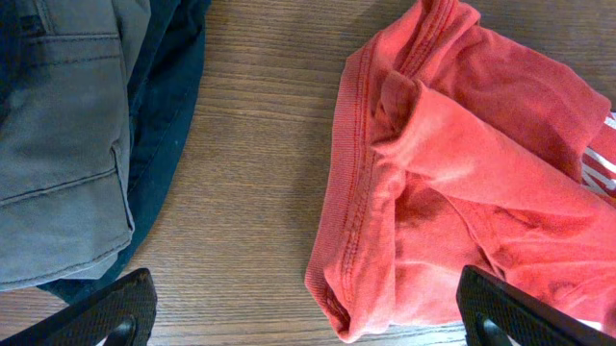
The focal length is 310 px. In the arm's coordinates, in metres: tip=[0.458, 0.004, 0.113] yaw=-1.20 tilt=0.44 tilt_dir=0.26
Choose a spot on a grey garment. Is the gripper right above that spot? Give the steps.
Grey garment: pixel (64, 140)
Going straight down, the gripper lands at: (297, 219)
Error right in the image ≈ -0.099 m
Error up in the image ≈ 0.046 m
Image right, in the arm's axes = (cos(yaw), sin(yaw)) = (cos(-1.20), sin(-1.20)) = (0.362, -0.932)
Image up, in the arm's axes = (-sin(yaw), cos(yaw)) = (0.932, 0.362)
Move = error right * image right + error up * image up = -0.099 * (0.362, -0.932) + 0.046 * (0.932, 0.362) = (0.007, 0.109) m
Goal = tip + move = (0.458, 0.004) + (0.007, 0.109) = (0.465, 0.113) m
Length of the move = sqrt(0.007^2 + 0.109^2) = 0.109 m
Lined up (within 0.02 m)? 0.109 >= 0.02, so no
